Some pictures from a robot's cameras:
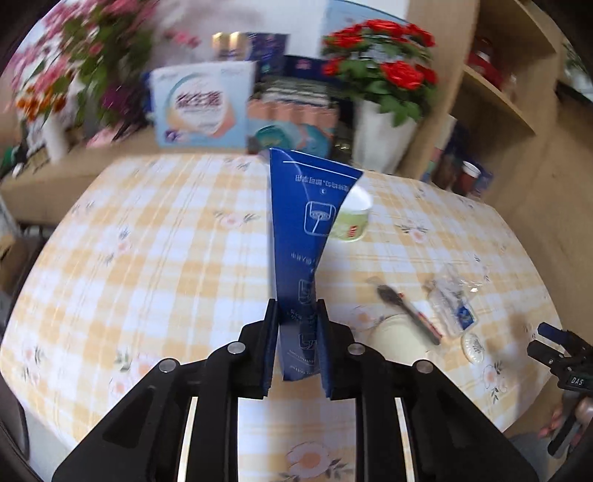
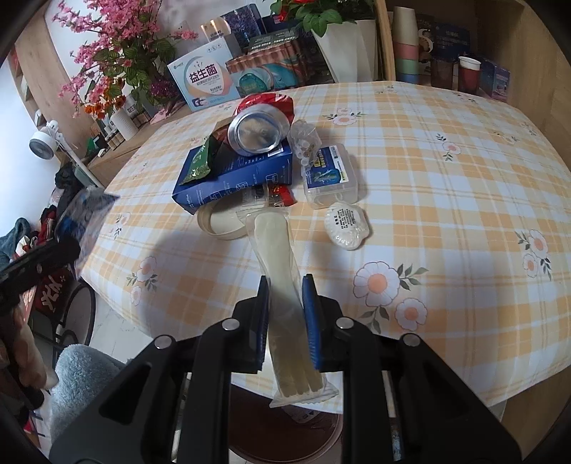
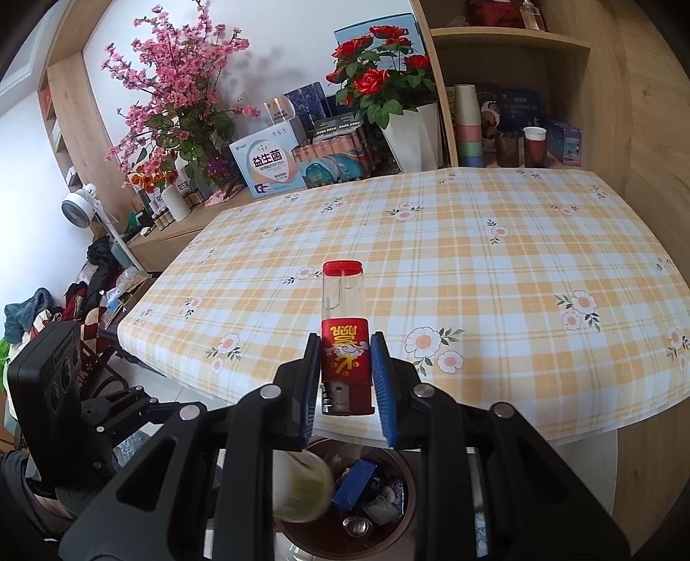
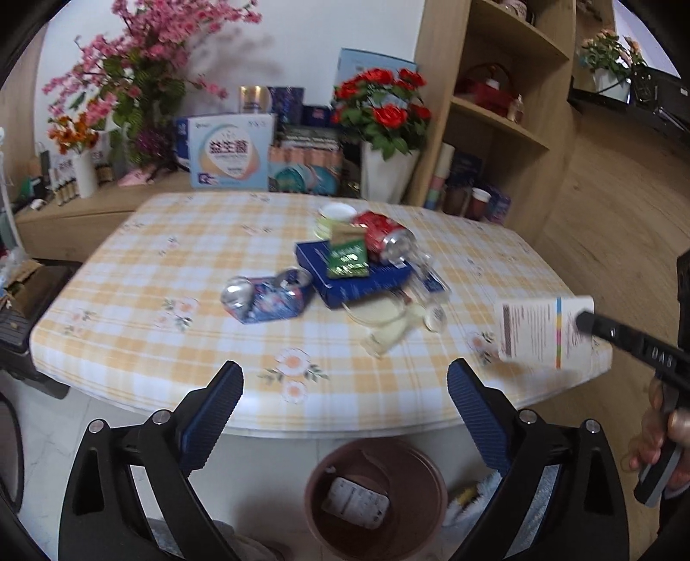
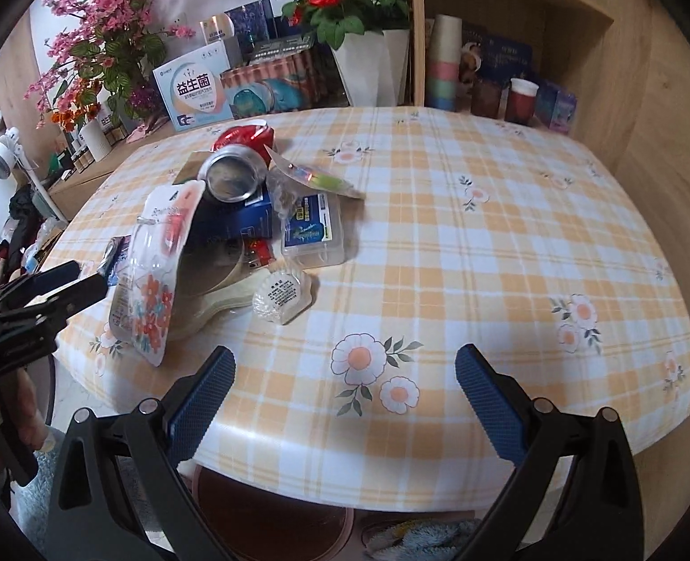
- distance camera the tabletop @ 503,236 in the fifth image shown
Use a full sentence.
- In camera coordinates, the tabletop @ 503,236 in the fifth image shown has a depth of 10 in.
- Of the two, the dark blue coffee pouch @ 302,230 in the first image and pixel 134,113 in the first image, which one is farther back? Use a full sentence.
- Of the pair the dark blue coffee pouch @ 302,230 in the first image and pixel 134,113 in the first image, the one farther out is pixel 134,113 in the first image.
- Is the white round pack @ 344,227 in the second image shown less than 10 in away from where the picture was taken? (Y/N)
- Y
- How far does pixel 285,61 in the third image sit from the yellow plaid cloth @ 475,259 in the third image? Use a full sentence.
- The yellow plaid cloth @ 475,259 in the third image and pixel 285,61 in the third image sit about 41 in from each other.
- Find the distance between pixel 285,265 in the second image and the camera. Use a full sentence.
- Pixel 285,265 in the second image sits 5 in from the camera.
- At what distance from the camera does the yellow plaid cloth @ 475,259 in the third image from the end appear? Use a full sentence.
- The camera depth at the yellow plaid cloth @ 475,259 in the third image from the end is 13 in.
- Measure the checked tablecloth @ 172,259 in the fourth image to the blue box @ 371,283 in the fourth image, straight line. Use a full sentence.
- In the real scene, the checked tablecloth @ 172,259 in the fourth image and the blue box @ 371,283 in the fourth image are separated by 14 in, point to point.
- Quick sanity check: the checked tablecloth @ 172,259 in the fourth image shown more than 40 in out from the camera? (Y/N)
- N
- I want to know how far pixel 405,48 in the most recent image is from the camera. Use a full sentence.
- The camera is separated from pixel 405,48 in the most recent image by 16 in.
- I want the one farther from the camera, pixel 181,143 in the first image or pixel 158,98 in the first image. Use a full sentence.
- Ranking pixel 181,143 in the first image and pixel 158,98 in the first image by depth, the farther comes out as pixel 181,143 in the first image.
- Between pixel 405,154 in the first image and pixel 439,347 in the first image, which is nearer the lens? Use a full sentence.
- Between pixel 405,154 in the first image and pixel 439,347 in the first image, the nearer to the camera turns out to be pixel 439,347 in the first image.
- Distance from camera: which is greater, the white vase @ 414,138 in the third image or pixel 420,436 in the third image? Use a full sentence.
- Out of the white vase @ 414,138 in the third image and pixel 420,436 in the third image, the one further from the camera is the white vase @ 414,138 in the third image.
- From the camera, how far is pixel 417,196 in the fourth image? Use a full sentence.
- Pixel 417,196 in the fourth image has a depth from the camera of 29 in.
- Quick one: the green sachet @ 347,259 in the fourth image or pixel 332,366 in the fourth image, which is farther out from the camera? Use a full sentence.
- Looking at pixel 332,366 in the fourth image and the green sachet @ 347,259 in the fourth image, the one further back is the green sachet @ 347,259 in the fourth image.
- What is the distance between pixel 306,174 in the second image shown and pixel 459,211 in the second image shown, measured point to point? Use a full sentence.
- A straight line from pixel 306,174 in the second image shown to pixel 459,211 in the second image shown would be 7 in long.
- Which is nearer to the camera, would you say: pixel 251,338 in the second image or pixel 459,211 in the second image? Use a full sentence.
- Between pixel 459,211 in the second image and pixel 251,338 in the second image, the nearer to the camera turns out to be pixel 251,338 in the second image.
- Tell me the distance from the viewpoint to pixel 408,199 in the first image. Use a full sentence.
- The image puts pixel 408,199 in the first image at a depth of 18 in.
